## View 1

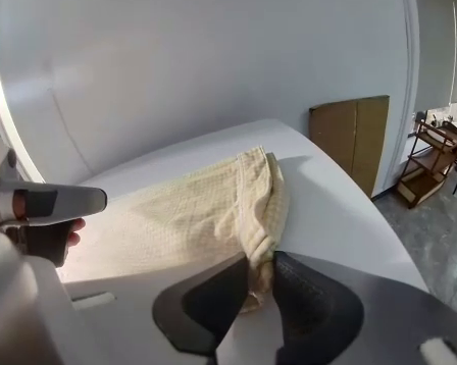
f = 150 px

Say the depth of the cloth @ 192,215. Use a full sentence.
Relative to the camera, the cloth @ 192,215 sits at a depth of 0.179 meters.
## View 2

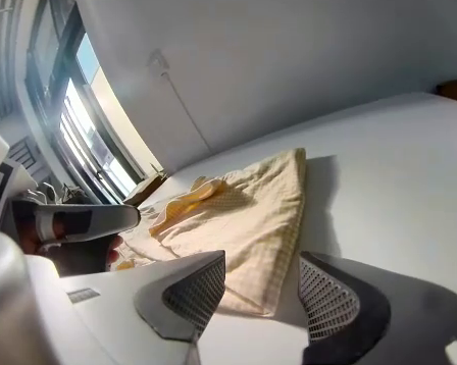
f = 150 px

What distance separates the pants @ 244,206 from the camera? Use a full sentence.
Along the camera's viewing axis, the pants @ 244,206 are 0.221 meters out.
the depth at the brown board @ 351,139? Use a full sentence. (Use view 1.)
The depth of the brown board @ 351,139 is 0.647 meters.
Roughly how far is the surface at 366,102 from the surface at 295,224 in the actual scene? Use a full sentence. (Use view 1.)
The actual distance between the surface at 366,102 and the surface at 295,224 is close to 0.879 meters.
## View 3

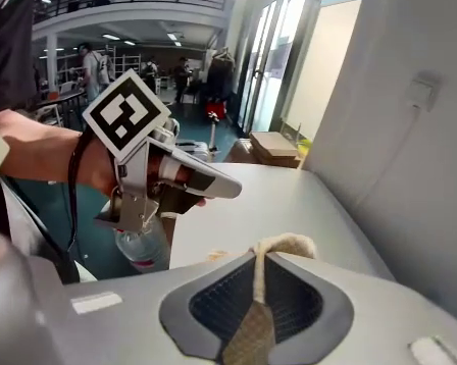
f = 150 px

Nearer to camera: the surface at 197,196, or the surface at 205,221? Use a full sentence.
For the surface at 197,196 versus the surface at 205,221, closer to the camera is the surface at 197,196.
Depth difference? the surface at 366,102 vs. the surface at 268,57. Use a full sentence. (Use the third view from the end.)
Taking the surface at 268,57 as the reference, the surface at 366,102 is farther away by 0.073 meters.
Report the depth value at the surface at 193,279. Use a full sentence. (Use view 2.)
The surface at 193,279 is at a depth of 0.078 meters.
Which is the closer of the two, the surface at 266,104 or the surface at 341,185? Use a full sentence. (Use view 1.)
Between the surface at 266,104 and the surface at 341,185, the one that comes first in depth is the surface at 341,185.
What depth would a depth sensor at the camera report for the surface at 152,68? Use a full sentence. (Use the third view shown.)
The camera is separated from the surface at 152,68 by 3.196 meters.
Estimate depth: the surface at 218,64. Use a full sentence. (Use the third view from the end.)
Judging by eye, the surface at 218,64 is 0.477 meters from the camera.
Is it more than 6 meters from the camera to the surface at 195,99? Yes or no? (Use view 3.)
no
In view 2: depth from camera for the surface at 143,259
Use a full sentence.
The estimated depth of the surface at 143,259 from the camera is 0.274 meters.
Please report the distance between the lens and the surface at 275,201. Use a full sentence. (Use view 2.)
The camera sees the surface at 275,201 at a depth of 0.182 meters.
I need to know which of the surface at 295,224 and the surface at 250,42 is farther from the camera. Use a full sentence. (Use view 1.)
Measured from the camera, the farther of the surface at 295,224 and the surface at 250,42 is the surface at 250,42.
